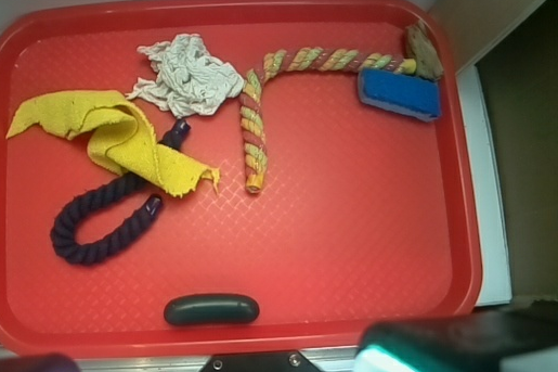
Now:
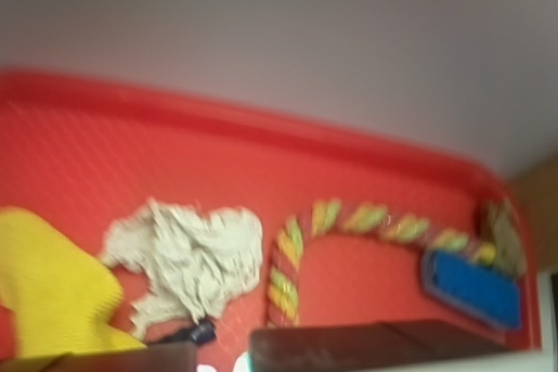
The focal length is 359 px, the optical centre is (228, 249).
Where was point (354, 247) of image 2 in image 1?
[302, 82]
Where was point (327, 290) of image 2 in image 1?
[285, 116]
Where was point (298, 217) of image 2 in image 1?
[254, 68]
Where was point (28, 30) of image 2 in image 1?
out of view
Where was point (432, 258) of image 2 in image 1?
[361, 76]
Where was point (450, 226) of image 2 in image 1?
[378, 51]
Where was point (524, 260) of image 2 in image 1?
[441, 64]
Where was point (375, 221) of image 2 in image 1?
[312, 59]
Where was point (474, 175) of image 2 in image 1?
[392, 6]
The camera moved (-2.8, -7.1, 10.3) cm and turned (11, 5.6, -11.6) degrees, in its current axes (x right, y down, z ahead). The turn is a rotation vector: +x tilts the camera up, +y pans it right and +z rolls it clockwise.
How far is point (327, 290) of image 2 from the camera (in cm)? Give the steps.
Match in image 1: (285, 116)
Lens distortion: small
Corrected for the turn = (285, 116) rotated by (-11, -5.6, 11.6) degrees = (265, 200)
Shift in y = 200 − 290 = -90 px
Pixels from centre = 200 − 249 = -49 px
Depth = (focal length × move down − pixels from centre × move ahead) / shift = (359 × (-7.1) − (-49) × 10.3) / (-90) = (-2548.9 − (-504.7)) / (-90) = -2044.2 / (-90) = 22.7 cm
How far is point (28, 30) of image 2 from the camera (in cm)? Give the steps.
Match in image 1: out of view, so can't triangulate
Depth ≈ 20.6 cm
